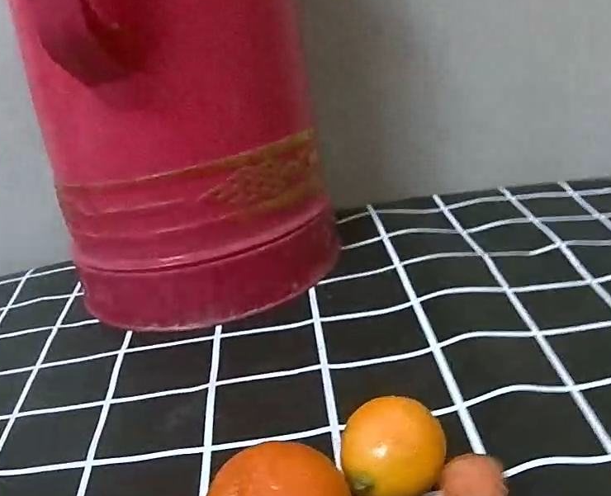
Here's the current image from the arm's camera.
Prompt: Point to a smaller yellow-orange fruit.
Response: (393, 451)

